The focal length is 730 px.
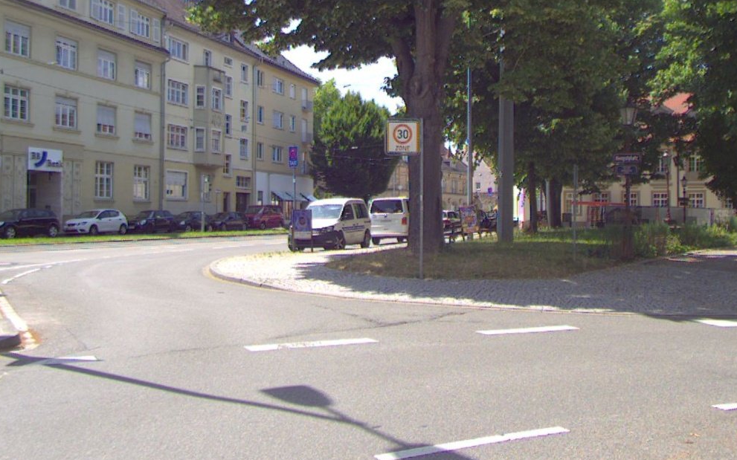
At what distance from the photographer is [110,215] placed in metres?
39.8

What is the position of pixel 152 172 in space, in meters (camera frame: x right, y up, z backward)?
(-15.16, 3.89, -50.27)

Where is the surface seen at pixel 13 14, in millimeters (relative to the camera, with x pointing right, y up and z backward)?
(-19316, 11254, -38395)

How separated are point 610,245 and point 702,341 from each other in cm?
1040

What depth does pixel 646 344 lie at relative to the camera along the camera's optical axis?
8.16m

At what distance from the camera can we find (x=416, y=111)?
1619cm

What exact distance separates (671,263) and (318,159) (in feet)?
167

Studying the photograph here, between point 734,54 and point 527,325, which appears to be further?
point 734,54

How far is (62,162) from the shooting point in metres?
42.0

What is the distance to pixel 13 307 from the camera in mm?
9125

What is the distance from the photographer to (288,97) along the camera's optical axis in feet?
231

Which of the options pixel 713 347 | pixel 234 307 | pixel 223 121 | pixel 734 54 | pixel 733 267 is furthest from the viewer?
pixel 223 121

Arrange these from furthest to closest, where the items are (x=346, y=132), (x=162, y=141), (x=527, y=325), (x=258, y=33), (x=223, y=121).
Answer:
(x=346, y=132) → (x=223, y=121) → (x=162, y=141) → (x=258, y=33) → (x=527, y=325)

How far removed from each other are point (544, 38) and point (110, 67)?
1458 inches

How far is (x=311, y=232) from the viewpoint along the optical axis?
24095 millimetres

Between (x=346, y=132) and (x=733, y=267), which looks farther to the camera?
(x=346, y=132)

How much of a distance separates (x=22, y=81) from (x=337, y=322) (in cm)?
3668

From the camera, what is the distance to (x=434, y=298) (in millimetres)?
11452

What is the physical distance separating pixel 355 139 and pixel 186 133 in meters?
16.8

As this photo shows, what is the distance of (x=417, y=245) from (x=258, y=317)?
7.14 metres

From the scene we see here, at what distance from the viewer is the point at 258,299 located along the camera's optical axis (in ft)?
36.2

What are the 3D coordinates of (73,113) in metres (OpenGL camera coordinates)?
(-17.74, 6.73, -42.93)

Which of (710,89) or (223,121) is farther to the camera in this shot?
(223,121)
